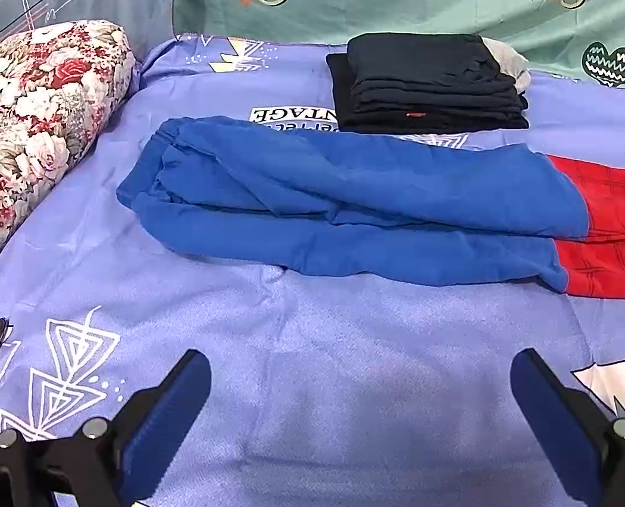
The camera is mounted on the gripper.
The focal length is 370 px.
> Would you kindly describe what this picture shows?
An open gripper is above a bed-like surface covered in patterned purple-blue fabric, with a folded blue and red garment, a stack of dark folded clothes and a floral cushion-like item on it.
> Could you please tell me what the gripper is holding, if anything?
The gripper is not holding anything; its jaws are open and empty.
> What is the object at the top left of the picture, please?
It is something covered in floral fabric, and it looks like a pillow or cushion.
> Give the depth of the blue-red pants at (389, 209) relative to the camera. Answer in centimeters.
Around 30.7 centimetres.
